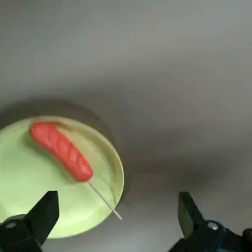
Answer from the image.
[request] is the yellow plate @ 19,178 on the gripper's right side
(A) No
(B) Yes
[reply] A
